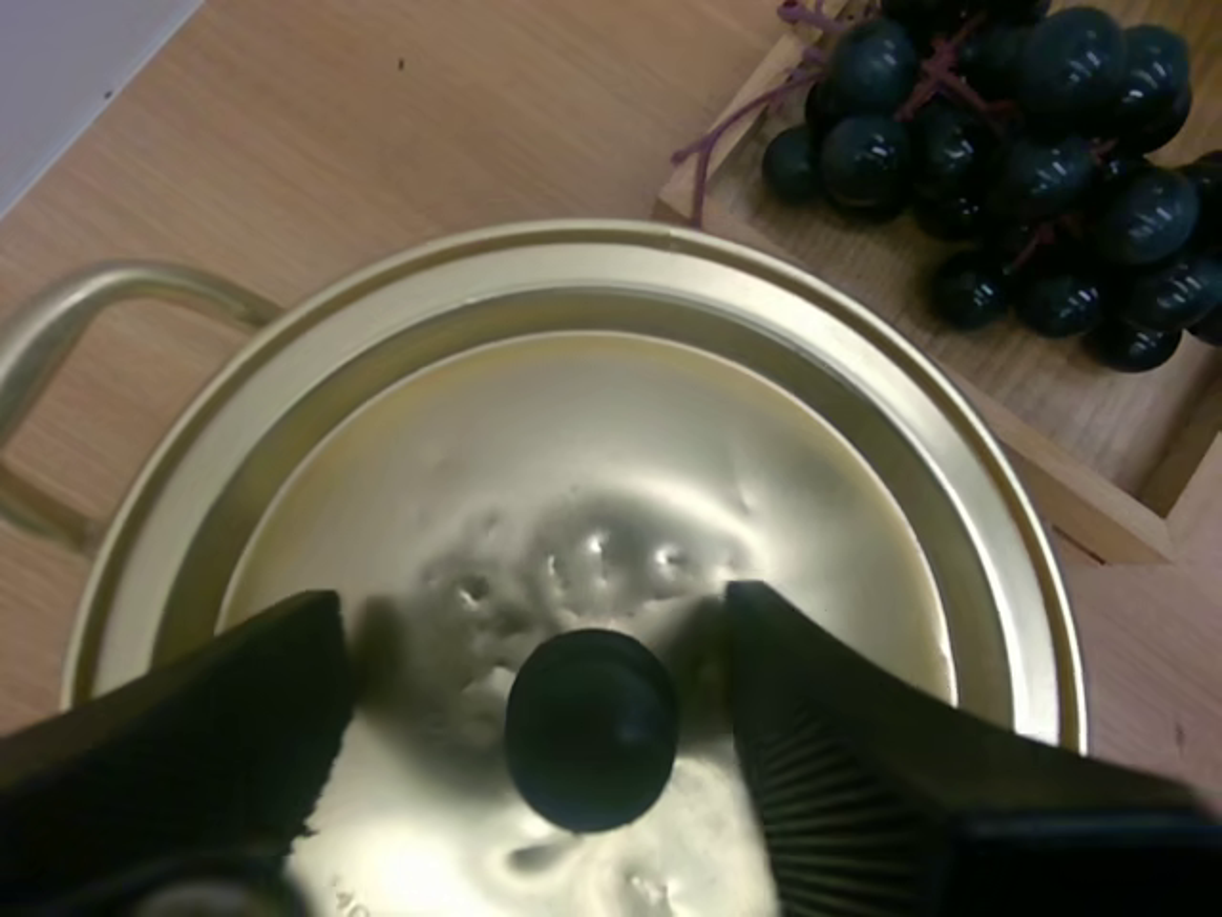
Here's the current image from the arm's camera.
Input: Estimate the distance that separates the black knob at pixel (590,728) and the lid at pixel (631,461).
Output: Roughly 49 mm in a straight line.
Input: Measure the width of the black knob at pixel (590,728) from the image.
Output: Roughly 24 mm.
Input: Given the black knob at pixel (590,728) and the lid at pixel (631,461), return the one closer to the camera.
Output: The nearer one is the black knob.
